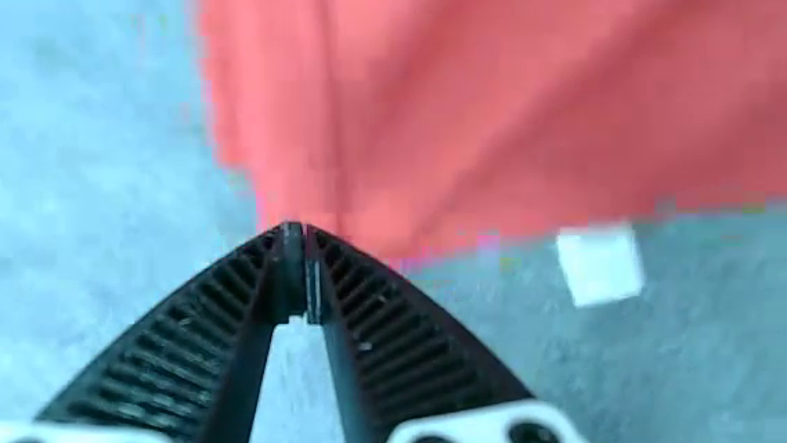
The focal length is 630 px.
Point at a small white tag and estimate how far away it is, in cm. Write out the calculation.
Location: (591, 284)
Edge pixels: (564, 270), (640, 255)
Size in pixels = √((640 − 564)² + (270 − 255)²) = 77 px
True size ≈ 2.0 cm
Depth = focal length × true size ÷ size in pixels = 630 × 2.0 ÷ 77 = 16.4 cm
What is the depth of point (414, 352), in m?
0.091
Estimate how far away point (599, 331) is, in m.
0.169
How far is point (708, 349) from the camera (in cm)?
17.0
